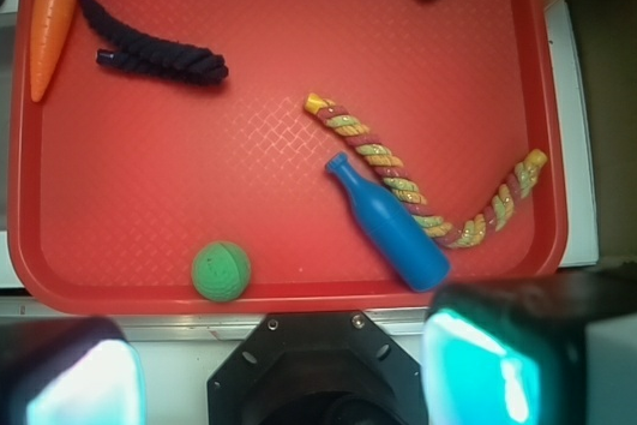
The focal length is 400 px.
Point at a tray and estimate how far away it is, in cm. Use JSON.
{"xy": [278, 258], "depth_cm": 29.4}
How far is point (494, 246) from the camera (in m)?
0.30
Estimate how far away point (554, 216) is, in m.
0.29
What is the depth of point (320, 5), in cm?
30.9
